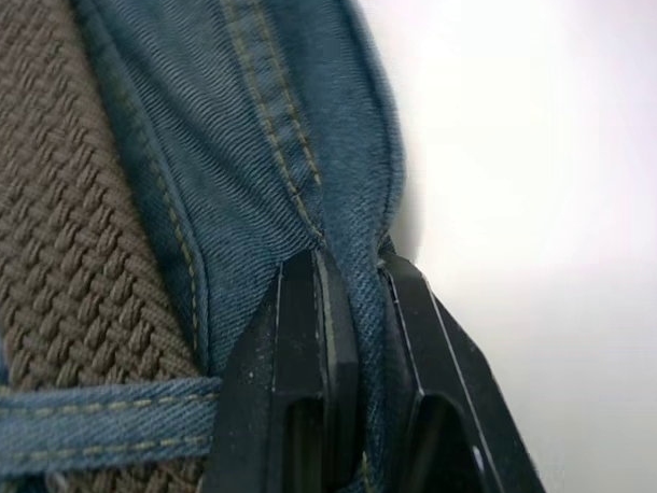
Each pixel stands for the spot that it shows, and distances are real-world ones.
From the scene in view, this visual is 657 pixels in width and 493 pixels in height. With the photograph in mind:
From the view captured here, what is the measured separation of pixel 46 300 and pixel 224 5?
0.272ft

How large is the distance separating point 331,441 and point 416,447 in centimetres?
1.2

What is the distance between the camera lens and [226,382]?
60 mm

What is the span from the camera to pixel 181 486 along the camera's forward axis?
6.3 cm

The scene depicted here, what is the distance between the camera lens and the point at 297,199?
9.6 cm

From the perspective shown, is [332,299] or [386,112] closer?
[332,299]

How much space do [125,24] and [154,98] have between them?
0.03 m

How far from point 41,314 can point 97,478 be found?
1.18 inches

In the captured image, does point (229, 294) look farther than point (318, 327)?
Yes

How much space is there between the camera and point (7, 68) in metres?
0.10

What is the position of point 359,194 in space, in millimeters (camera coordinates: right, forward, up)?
(6, 87, 11)

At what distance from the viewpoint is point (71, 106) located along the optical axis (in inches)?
3.79

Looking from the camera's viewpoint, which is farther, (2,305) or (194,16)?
(194,16)

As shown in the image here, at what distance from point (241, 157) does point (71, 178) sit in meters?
0.04

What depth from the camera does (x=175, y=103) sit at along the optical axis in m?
0.11

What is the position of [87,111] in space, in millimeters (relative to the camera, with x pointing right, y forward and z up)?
(-56, 97, 31)

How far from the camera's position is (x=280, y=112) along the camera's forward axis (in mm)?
102

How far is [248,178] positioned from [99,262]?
0.122 feet

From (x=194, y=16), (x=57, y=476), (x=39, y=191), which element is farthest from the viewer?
(x=194, y=16)

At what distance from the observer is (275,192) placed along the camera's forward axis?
98 mm

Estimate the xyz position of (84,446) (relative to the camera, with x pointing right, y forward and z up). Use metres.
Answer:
(-0.038, 0.066, -0.031)

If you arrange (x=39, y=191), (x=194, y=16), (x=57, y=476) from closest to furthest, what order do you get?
(x=57, y=476) < (x=39, y=191) < (x=194, y=16)

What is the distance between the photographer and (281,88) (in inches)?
4.07
